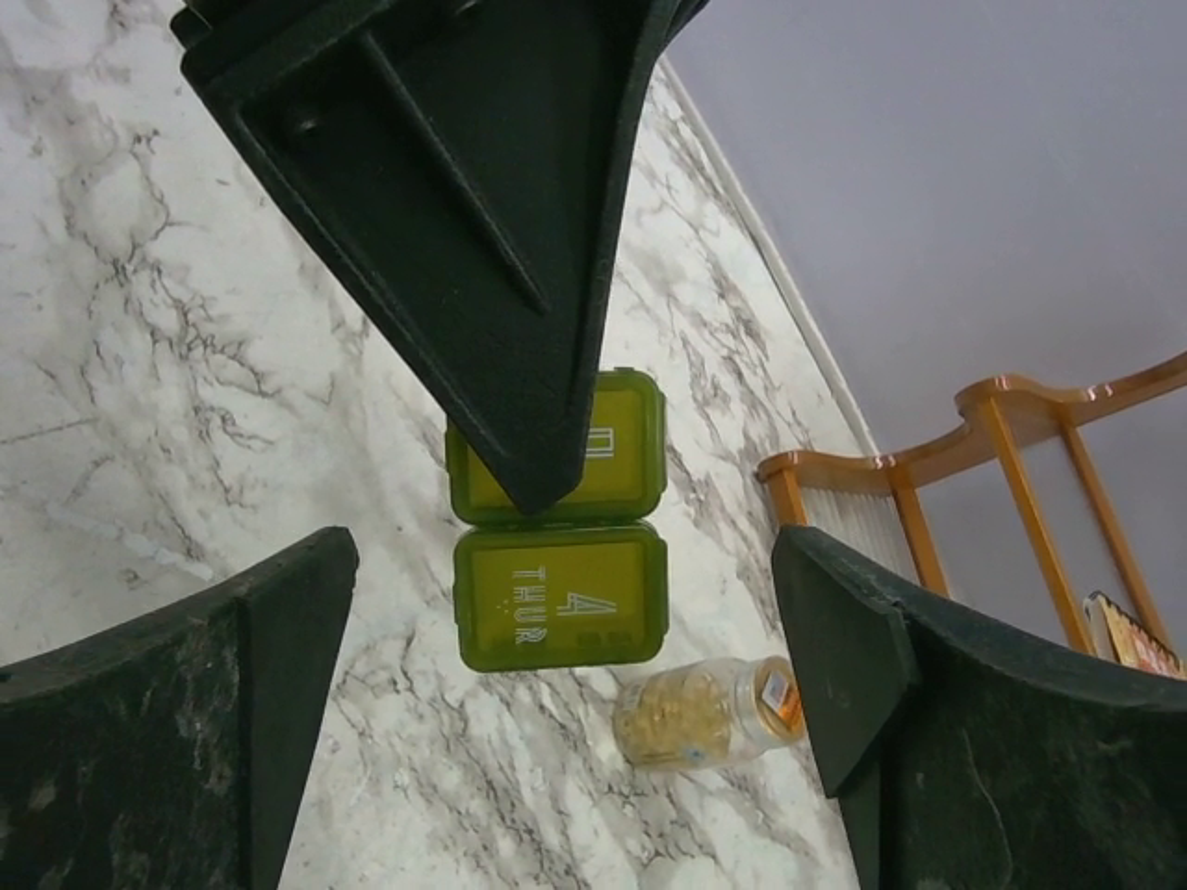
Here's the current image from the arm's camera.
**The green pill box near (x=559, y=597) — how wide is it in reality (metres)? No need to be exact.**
About 0.03 metres

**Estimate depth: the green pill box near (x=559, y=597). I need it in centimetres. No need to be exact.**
About 14 centimetres

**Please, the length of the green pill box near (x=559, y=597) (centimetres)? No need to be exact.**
About 4 centimetres

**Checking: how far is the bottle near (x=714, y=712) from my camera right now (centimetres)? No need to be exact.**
About 33 centimetres

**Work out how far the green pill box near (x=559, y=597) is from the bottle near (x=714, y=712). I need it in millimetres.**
About 225 millimetres

